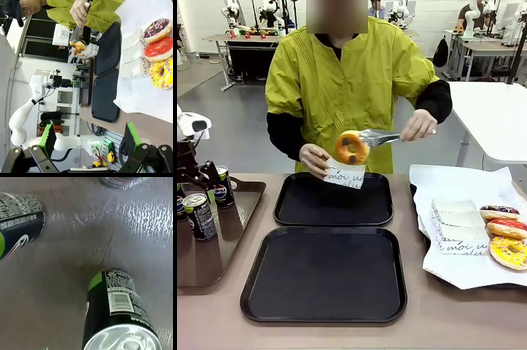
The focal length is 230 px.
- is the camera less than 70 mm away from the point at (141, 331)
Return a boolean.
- false
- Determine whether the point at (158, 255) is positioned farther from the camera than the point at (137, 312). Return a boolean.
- true
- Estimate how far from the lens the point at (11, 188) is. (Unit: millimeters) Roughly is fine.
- ~227 mm
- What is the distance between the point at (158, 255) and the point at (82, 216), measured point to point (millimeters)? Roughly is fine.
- ~89 mm
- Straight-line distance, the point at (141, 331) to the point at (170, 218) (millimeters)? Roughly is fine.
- ~140 mm
